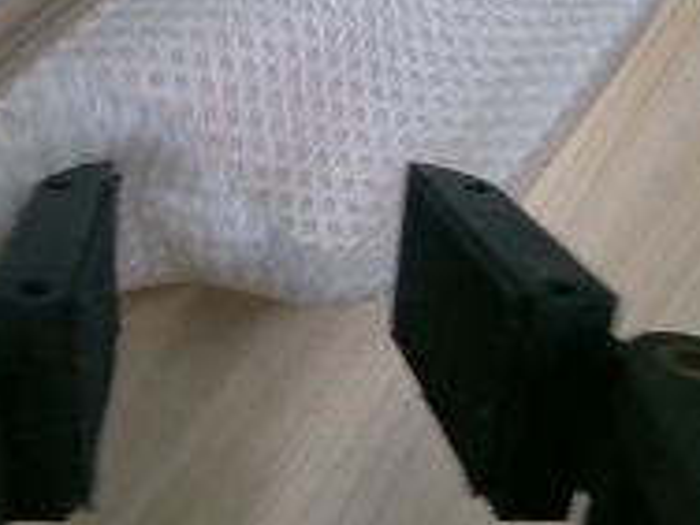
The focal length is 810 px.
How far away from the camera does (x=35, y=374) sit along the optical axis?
71 millimetres

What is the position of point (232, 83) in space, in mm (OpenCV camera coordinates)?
(-20, -30, 133)

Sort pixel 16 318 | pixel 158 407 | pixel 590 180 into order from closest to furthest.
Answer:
1. pixel 16 318
2. pixel 158 407
3. pixel 590 180

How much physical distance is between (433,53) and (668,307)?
0.221 feet

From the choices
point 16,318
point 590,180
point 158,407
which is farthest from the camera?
point 590,180

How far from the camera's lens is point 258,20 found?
0.464 feet

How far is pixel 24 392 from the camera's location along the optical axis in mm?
72

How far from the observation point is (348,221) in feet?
0.463

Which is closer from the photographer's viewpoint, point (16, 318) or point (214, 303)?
point (16, 318)

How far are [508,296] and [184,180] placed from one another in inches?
2.20

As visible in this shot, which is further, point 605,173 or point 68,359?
point 605,173

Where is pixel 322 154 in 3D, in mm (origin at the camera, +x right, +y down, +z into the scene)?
(-5, -19, 140)

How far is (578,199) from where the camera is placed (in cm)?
16.7

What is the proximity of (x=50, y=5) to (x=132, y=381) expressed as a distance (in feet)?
0.214

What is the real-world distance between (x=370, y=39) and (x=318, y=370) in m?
0.062

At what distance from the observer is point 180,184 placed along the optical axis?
118 millimetres

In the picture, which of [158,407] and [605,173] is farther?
[605,173]

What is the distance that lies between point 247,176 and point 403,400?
0.168 ft

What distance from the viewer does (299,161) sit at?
138mm

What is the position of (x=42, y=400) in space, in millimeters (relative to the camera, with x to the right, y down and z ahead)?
(-29, 13, 72)

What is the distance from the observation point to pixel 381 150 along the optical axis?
0.147m

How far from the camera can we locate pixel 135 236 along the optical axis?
4.77 inches

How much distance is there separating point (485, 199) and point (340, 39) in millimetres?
62
